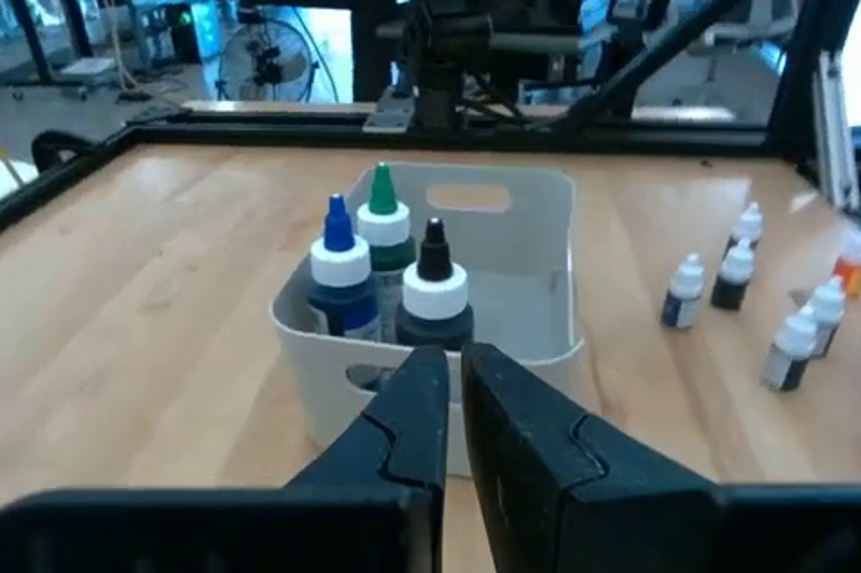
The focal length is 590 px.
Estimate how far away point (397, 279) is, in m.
0.30
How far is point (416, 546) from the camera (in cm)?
4.2
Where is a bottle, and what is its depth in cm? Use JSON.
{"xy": [342, 293], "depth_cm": 27.3}
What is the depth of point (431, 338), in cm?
25.6
